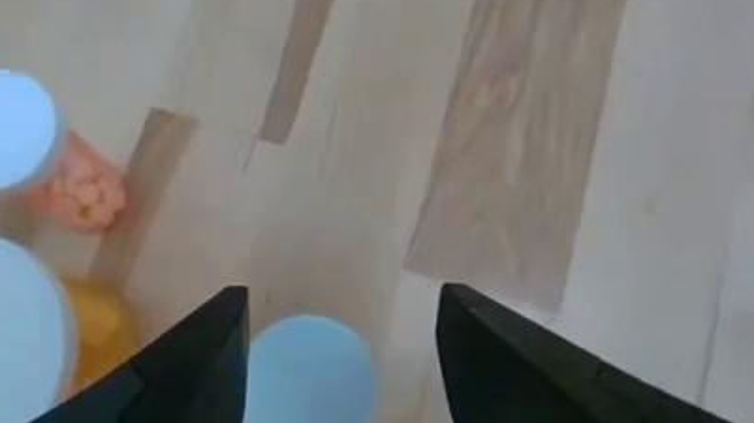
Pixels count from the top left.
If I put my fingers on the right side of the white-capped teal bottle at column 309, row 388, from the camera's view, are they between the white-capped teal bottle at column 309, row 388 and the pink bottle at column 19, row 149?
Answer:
no
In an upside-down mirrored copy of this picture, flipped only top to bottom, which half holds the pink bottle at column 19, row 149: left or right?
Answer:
left
